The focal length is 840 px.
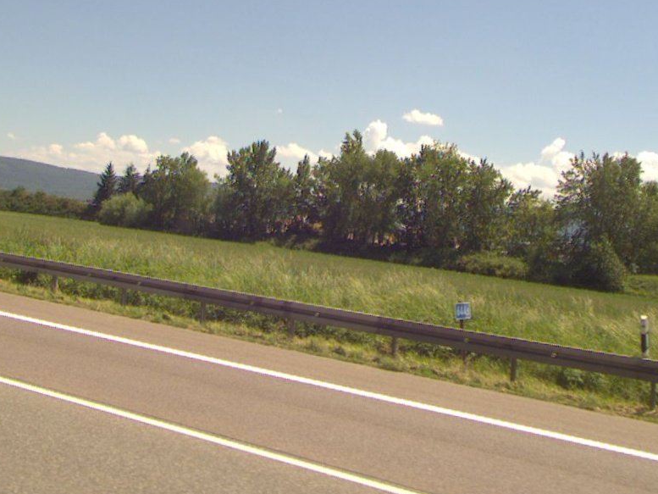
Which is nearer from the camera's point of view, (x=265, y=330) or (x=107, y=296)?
(x=265, y=330)

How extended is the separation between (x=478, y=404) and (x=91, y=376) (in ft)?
16.2

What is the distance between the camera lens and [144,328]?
14249mm

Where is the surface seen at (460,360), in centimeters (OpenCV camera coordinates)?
(232, 197, 1521)

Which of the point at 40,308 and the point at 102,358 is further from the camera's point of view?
the point at 40,308

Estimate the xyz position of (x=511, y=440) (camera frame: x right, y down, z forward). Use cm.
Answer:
(184, 189, 863)

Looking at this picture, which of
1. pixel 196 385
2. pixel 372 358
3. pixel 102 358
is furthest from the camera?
pixel 372 358

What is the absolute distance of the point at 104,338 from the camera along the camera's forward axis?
12.0 meters

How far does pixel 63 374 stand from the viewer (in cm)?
856

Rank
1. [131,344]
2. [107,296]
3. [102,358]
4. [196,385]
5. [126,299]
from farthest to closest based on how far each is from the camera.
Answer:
[107,296] → [126,299] → [131,344] → [102,358] → [196,385]

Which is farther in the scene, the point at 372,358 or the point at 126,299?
the point at 126,299

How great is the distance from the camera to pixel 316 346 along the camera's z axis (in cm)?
1421

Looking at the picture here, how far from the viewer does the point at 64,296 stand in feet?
59.6

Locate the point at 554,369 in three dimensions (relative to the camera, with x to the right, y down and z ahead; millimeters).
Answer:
(3855, 2047, 14770)

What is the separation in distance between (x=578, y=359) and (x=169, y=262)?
35.6 feet

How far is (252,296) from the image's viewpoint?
18.0 metres

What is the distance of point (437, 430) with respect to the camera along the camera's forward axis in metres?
8.61

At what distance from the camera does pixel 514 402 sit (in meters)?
11.5

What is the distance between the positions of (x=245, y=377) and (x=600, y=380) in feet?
22.7

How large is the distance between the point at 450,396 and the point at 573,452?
2824mm

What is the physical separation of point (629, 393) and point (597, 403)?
1.95 metres

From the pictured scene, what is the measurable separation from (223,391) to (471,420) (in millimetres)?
2804

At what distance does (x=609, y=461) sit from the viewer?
8287 mm
